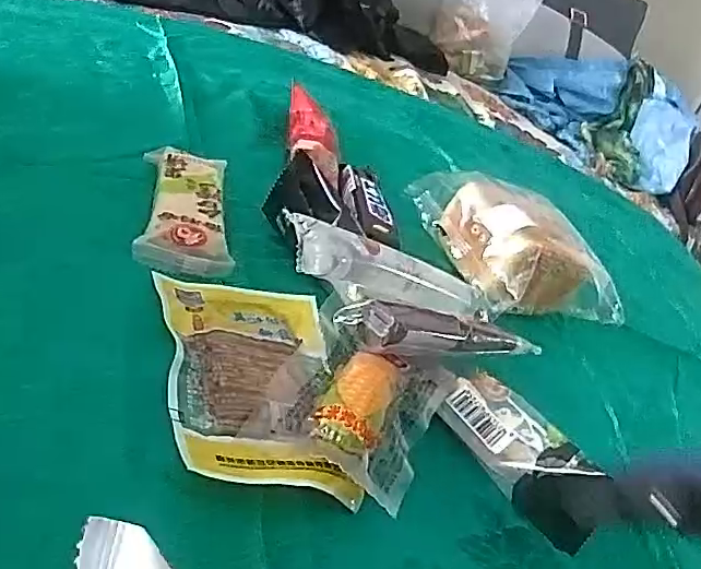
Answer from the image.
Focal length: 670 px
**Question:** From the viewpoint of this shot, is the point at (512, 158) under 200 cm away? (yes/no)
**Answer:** Yes

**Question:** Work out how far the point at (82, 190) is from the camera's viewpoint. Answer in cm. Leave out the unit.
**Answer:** 28.8

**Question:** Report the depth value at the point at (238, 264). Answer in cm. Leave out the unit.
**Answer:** 29.5

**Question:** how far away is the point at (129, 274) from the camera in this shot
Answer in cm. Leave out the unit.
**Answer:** 25.6

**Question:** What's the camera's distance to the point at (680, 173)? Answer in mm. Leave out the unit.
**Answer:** 1421

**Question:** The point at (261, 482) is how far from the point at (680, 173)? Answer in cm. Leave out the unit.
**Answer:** 150.8

